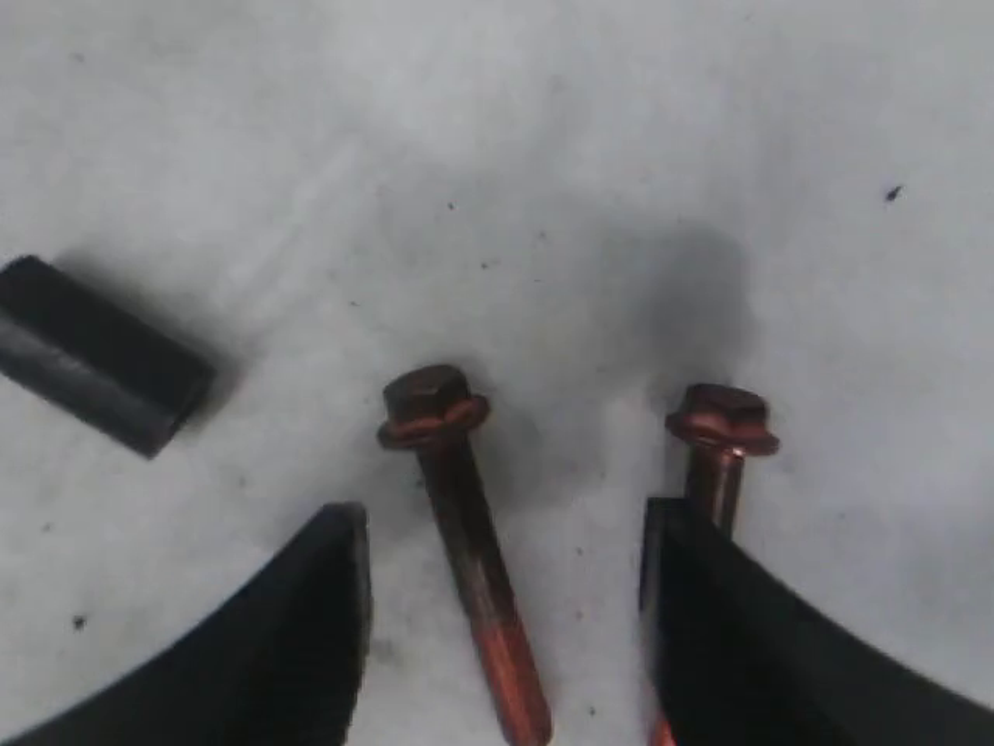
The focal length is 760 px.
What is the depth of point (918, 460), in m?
0.171
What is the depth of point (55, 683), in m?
0.140
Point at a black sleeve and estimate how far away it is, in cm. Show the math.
Position in the image: (95, 378)
Edge pixels: (60, 407), (120, 305)
Size in the image = sqrt((120 - 60)^2 + (407 - 305)^2) = 118 px
Physical size ≈ 1.9 cm
Depth = focal length * physical size / size in the image = 760 * 1.9 / 118 = 12.2 cm
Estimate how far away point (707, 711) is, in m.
0.090
